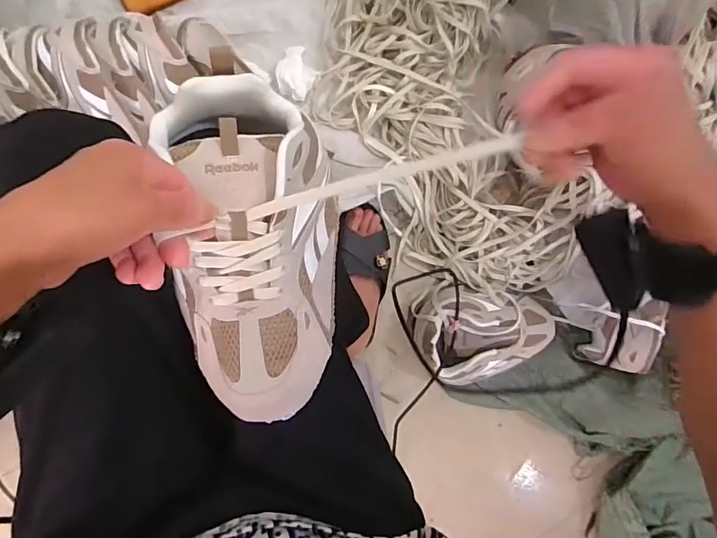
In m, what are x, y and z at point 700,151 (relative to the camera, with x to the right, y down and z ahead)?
(0.177, -0.061, 0.246)

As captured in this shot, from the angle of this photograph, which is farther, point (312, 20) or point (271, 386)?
point (312, 20)

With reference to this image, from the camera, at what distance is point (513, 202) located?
0.751m

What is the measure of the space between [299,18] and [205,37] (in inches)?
7.19

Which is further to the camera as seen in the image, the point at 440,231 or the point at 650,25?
the point at 440,231

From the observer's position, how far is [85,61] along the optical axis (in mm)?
480

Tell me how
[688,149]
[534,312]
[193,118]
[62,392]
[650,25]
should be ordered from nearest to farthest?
1. [688,149]
2. [62,392]
3. [193,118]
4. [650,25]
5. [534,312]

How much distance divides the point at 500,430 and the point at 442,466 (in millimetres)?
118

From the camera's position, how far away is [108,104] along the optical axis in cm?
49.9

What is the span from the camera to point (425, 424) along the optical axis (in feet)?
2.465

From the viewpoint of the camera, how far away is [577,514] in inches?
32.75

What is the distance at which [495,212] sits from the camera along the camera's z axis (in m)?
0.713

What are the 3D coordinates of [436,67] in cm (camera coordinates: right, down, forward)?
(11.1, -29.3, 65.9)

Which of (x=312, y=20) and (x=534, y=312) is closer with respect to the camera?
(x=312, y=20)

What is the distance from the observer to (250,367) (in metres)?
0.302

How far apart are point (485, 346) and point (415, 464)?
0.229m

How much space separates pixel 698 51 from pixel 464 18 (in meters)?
0.282

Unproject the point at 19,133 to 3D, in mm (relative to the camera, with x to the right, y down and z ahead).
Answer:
(-221, -88, 276)

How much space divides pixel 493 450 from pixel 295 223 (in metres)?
0.645

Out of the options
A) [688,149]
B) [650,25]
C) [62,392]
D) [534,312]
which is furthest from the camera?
[534,312]

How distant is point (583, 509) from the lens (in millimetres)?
831

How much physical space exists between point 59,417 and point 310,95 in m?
0.532

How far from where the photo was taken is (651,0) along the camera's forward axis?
0.548m
